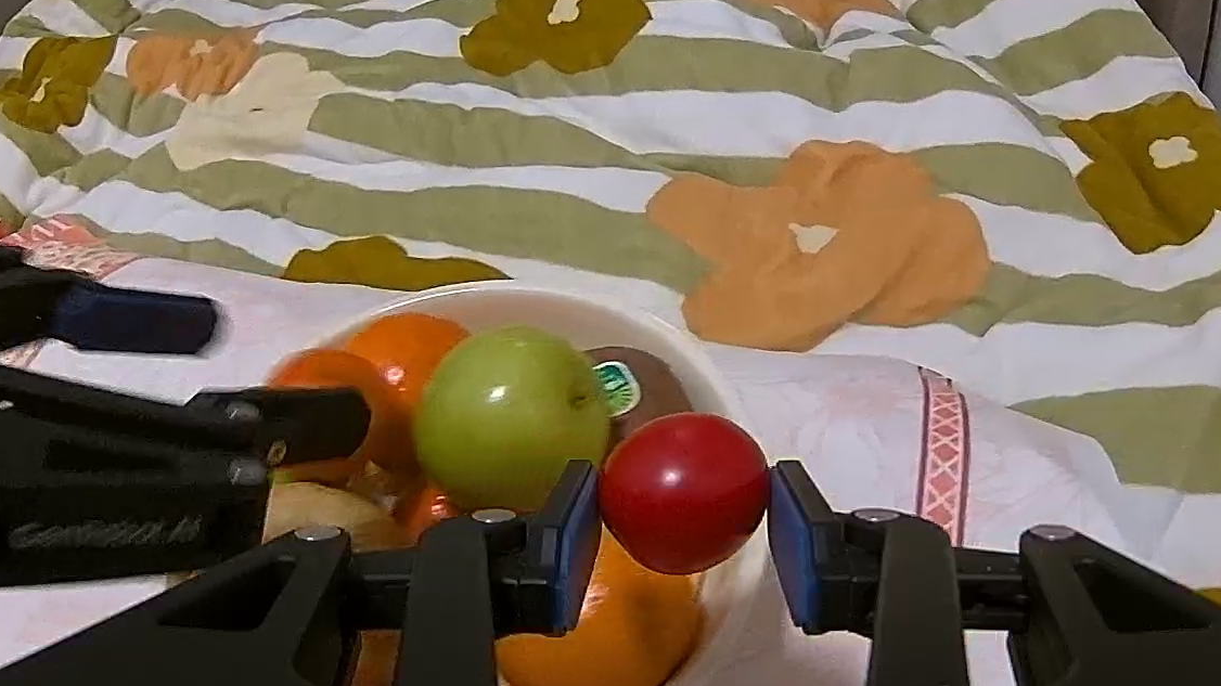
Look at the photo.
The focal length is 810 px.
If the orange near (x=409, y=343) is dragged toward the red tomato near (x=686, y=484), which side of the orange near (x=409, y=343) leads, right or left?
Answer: right
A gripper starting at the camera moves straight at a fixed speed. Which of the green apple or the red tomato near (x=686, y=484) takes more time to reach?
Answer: the green apple
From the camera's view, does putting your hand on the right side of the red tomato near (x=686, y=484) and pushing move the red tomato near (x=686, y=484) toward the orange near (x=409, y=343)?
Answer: yes
